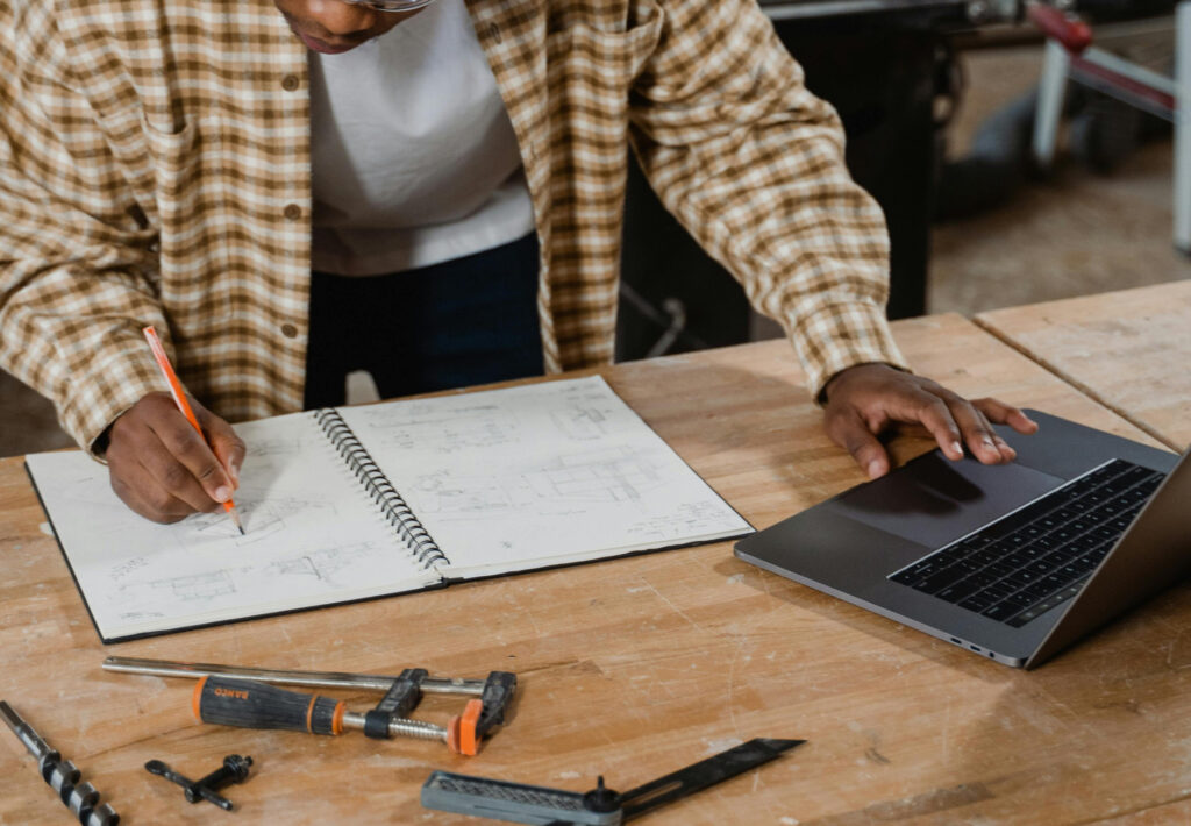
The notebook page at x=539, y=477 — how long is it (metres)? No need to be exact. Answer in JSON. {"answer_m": 0.3}
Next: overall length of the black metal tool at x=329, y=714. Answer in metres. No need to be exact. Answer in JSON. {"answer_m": 0.2}
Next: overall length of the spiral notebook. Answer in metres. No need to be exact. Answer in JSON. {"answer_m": 0.4}
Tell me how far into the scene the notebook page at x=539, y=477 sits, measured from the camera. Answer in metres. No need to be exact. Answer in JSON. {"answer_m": 1.5}
